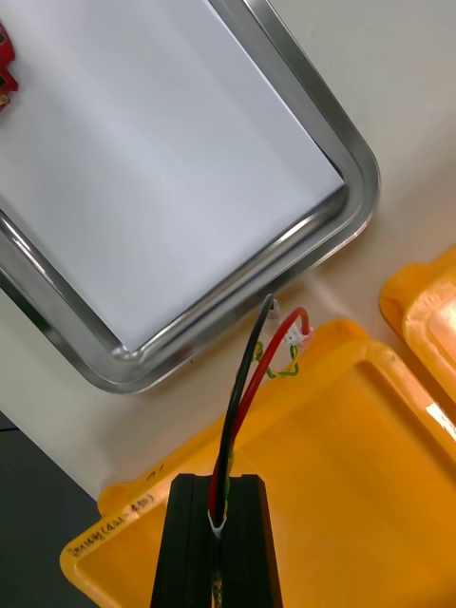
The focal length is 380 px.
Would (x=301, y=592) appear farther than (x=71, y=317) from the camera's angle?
Yes

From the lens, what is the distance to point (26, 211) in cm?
28.8

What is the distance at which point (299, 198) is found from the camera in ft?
0.88

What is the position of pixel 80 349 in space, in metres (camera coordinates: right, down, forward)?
(-0.108, 0.035, 0.290)

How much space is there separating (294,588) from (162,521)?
0.15 m

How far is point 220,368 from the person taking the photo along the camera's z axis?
313 millimetres

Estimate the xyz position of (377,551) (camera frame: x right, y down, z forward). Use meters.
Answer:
(0.147, 0.231, 0.346)

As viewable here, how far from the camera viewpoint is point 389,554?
34.6cm

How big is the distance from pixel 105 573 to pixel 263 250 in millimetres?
297

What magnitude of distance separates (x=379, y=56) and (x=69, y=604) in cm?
143.2

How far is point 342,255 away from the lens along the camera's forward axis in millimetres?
281

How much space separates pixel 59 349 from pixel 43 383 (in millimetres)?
67

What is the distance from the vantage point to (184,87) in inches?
10.05

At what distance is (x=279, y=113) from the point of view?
25.4 centimetres

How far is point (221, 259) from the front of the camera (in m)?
0.28

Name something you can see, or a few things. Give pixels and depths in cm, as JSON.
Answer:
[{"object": "tray", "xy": [351, 189], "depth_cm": 25.0}]

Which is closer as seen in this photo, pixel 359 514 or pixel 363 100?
pixel 363 100

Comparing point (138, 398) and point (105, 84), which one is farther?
point (138, 398)
